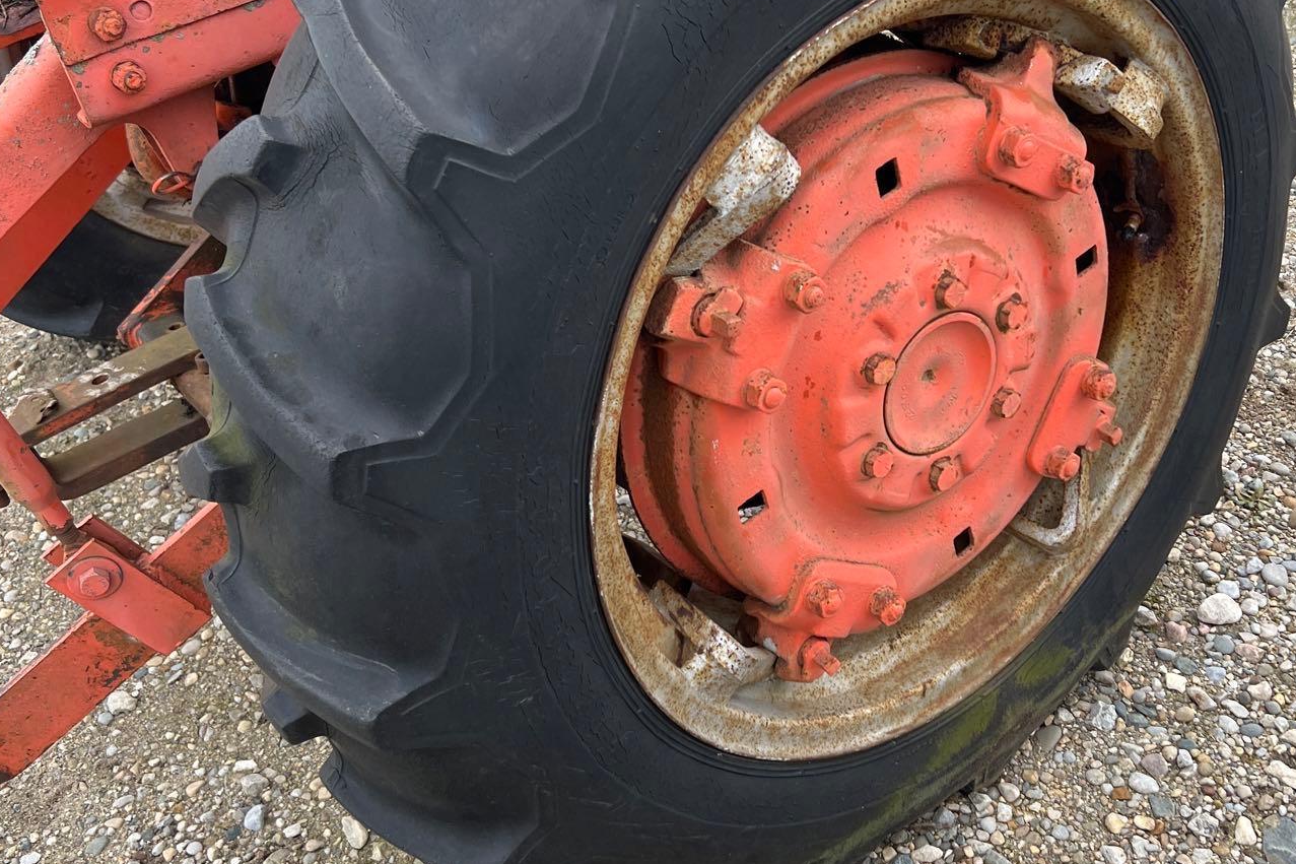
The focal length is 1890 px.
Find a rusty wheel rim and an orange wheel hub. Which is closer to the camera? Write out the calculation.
Rusty wheel rim: pixel (1066, 497), depth ≈ 173.6 cm
Orange wheel hub: pixel (877, 353), depth ≈ 148.8 cm
Compare the depths: 148.8 < 173.6
Closer to the camera: orange wheel hub
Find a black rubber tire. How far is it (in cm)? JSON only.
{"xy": [554, 195], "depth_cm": 123.2}
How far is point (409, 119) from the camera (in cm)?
119.1
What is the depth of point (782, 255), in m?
1.434
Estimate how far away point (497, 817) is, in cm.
141.6
